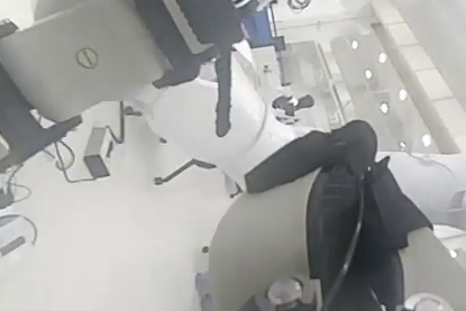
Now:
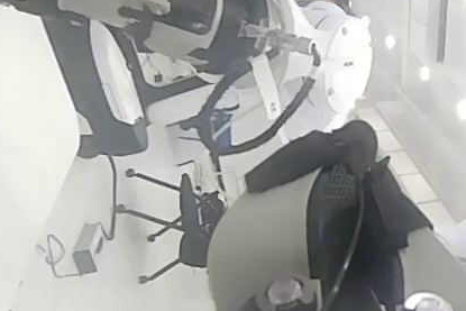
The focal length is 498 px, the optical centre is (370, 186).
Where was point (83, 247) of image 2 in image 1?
[93, 151]
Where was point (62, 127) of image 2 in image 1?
hidden
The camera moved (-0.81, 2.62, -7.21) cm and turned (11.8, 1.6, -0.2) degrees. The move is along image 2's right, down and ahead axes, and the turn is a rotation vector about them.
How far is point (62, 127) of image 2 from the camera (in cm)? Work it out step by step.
In image 1: hidden, so can't triangulate
Estimated depth: about 65.2 cm
